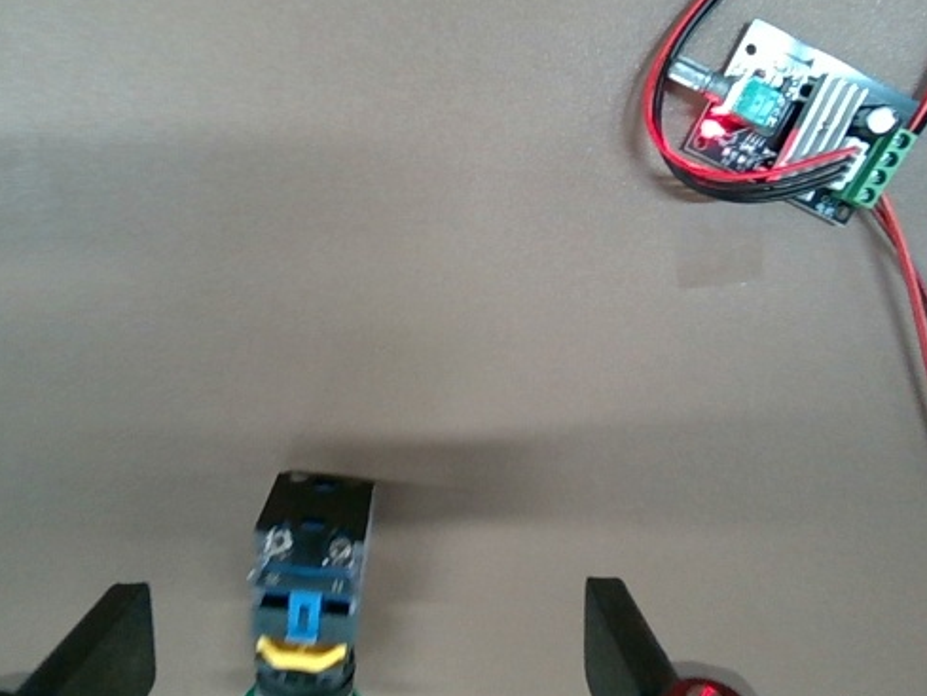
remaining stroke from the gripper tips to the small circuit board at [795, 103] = 33 millimeters
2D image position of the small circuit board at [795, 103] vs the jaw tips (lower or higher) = higher
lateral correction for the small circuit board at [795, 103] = right
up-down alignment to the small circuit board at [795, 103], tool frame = 115 millimeters up
